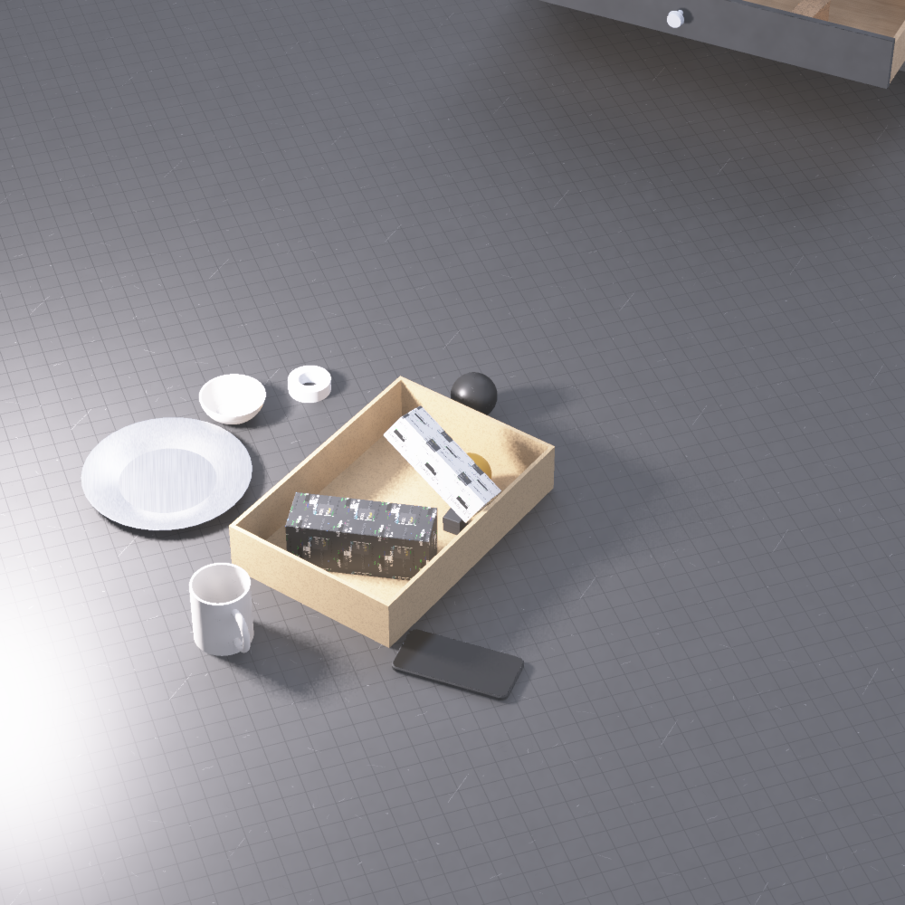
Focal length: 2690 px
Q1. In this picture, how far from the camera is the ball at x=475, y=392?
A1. It's about 12.3 feet away.

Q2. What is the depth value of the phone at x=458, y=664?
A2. Approximately 11.2 feet.

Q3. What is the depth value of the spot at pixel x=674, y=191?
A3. About 13.8 feet from the camera.

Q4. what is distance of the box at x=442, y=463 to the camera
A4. It's roughly 11.6 feet from the lens.

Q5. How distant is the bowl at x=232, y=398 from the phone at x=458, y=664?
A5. The distance is about 2.0 feet.

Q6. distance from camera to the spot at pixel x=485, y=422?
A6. 12.1 feet from the camera.

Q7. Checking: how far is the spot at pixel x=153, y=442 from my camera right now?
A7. Looks like 12.3 feet.

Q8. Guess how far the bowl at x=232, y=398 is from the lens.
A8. Its depth is about 12.6 feet.

